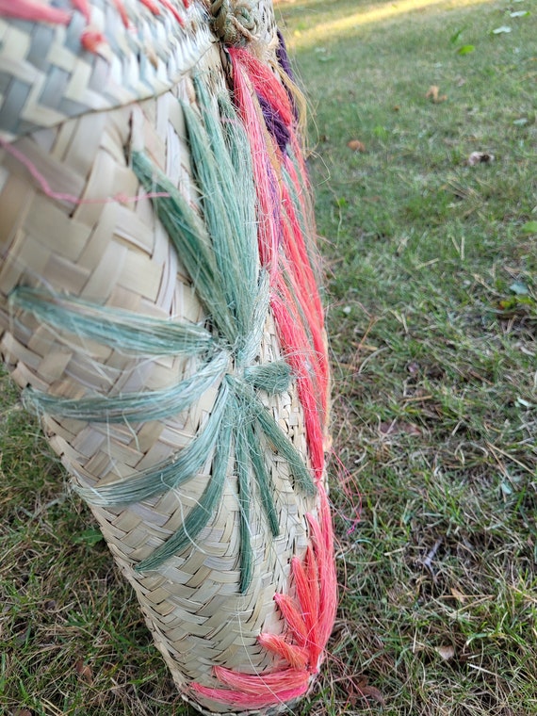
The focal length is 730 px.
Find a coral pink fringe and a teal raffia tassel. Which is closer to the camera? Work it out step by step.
Coral pink fringe: at (298, 633), depth ≈ 41.7 cm
Teal raffia tassel: at (210, 344), depth ≈ 31.3 cm
Depths: 31.3 < 41.7
Closer to the camera: teal raffia tassel
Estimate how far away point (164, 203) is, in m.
0.281
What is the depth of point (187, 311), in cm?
30.3
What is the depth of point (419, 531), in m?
0.542
